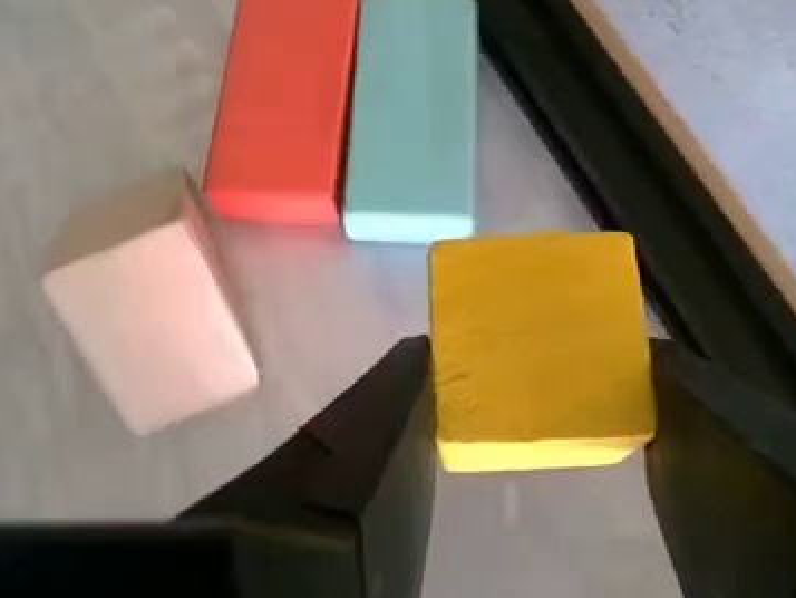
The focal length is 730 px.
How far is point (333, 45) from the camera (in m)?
0.175
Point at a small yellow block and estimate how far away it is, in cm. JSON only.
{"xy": [538, 349], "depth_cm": 9.9}
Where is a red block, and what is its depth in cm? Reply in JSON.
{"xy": [284, 94], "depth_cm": 17.0}
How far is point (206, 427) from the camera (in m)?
0.159
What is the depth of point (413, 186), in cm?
16.2
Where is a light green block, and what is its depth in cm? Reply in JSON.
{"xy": [413, 117], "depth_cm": 16.9}
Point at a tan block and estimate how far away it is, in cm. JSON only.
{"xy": [154, 322], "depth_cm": 14.9}
